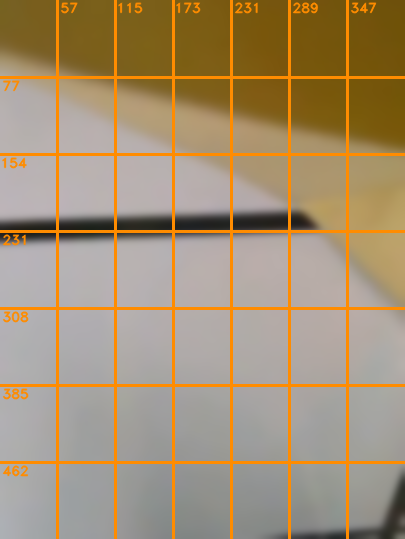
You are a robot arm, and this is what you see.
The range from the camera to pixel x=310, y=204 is 10.1 centimeters.
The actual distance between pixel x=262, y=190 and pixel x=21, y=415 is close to 6.2 centimeters.
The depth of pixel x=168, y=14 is 7.7 centimeters.
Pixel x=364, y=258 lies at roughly 10.6 centimeters from the camera.
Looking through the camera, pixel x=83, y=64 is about 8.1 centimeters away.
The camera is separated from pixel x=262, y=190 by 10.4 centimeters.
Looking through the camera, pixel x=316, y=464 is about 16.0 centimeters away.
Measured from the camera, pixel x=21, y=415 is 13.9 centimeters away.
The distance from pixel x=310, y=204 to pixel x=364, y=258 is 1.1 centimeters.
